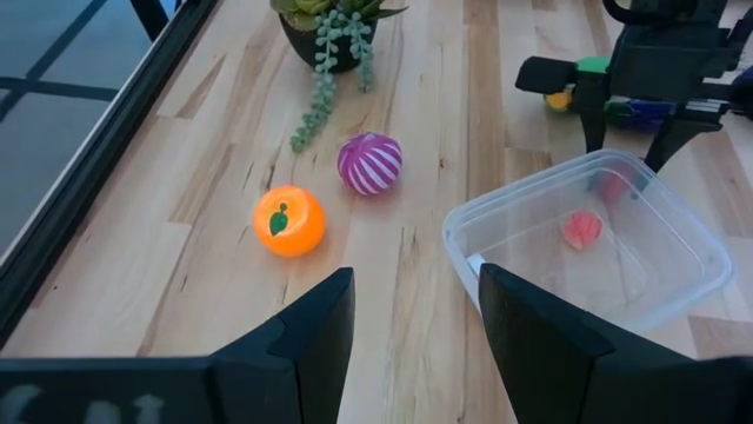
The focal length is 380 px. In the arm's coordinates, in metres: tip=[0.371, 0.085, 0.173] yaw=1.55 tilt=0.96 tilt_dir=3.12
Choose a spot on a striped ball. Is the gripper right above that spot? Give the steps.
Striped ball: pixel (370, 164)
Where the gripper would land: (396, 396)
Gap right in the picture ≈ -0.018 m
Gap up in the picture ≈ 0.161 m
Picture right, in the arm's axes = (cos(yaw), sin(yaw)) = (cos(1.55), sin(1.55)) = (0.021, 1.000)
Picture up, in the arm's axes = (-sin(yaw), cos(yaw)) = (-1.000, 0.021)
Move = gap right * picture right + gap up * picture up = -0.018 * (0.021, 1.000) + 0.161 * (-1.000, 0.021) = (-0.161, -0.015) m
New position = tip + move = (0.371, 0.085) + (-0.161, -0.015) = (0.210, 0.070) m
Distance to move = sqrt((-0.161)^2 + (-0.015)^2) = 0.162 m
Lined up (within 0.02 m)? 0.162 >= 0.02, so no
